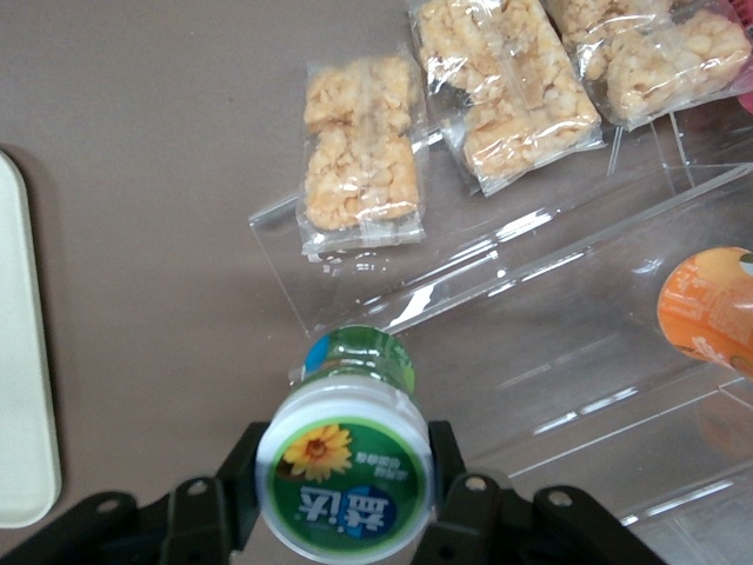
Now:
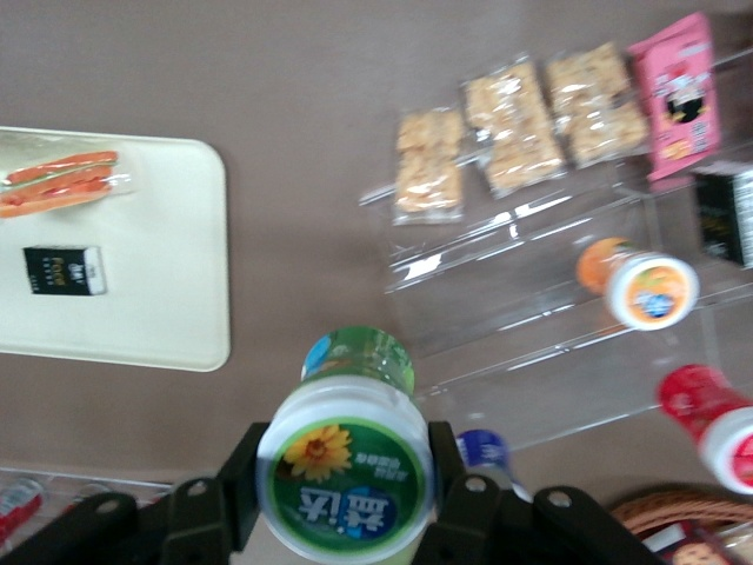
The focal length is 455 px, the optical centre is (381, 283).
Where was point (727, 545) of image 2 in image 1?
out of view
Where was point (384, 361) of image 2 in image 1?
moved
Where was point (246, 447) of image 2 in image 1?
on the gripper
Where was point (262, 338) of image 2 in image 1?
[116, 460]
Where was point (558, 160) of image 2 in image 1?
[589, 117]
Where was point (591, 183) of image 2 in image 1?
[635, 167]
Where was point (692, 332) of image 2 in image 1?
out of view
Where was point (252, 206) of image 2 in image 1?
[79, 242]
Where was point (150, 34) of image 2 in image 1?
out of view
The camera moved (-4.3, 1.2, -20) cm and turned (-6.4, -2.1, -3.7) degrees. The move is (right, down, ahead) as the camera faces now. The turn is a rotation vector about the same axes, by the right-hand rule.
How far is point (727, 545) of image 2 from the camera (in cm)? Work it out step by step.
Match in image 1: out of view, so can't triangulate
Depth ≈ 54.0 cm
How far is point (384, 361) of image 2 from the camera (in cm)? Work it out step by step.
Match in image 1: it moved, so can't triangulate
Depth ≈ 17.5 cm
